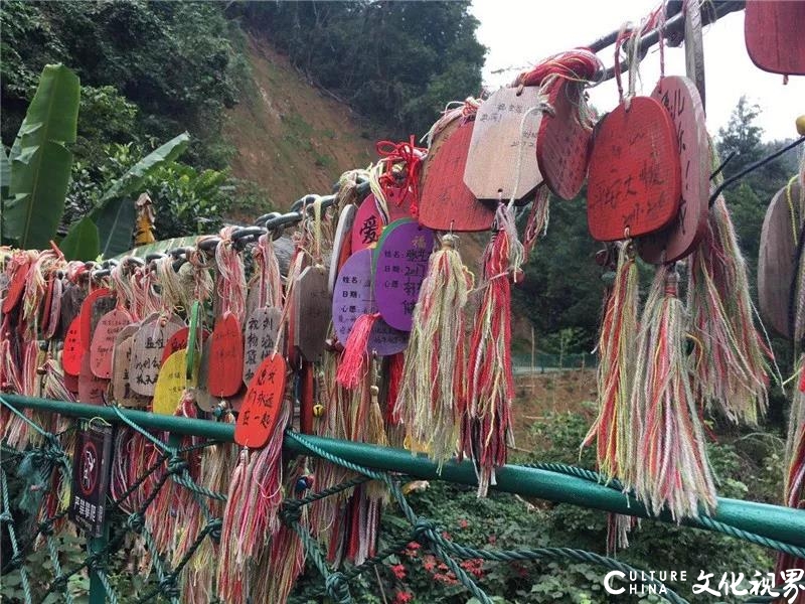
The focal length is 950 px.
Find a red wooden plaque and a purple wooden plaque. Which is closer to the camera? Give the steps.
Red wooden plaque: pixel (688, 174), depth ≈ 62.0 cm
Purple wooden plaque: pixel (400, 271), depth ≈ 81.1 cm
Comparison: 62.0 < 81.1
Closer to the camera: red wooden plaque
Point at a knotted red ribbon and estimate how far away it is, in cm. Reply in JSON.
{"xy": [408, 172], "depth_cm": 84.6}
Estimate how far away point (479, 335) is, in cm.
69.4
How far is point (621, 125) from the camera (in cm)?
66.7
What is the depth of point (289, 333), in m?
0.902
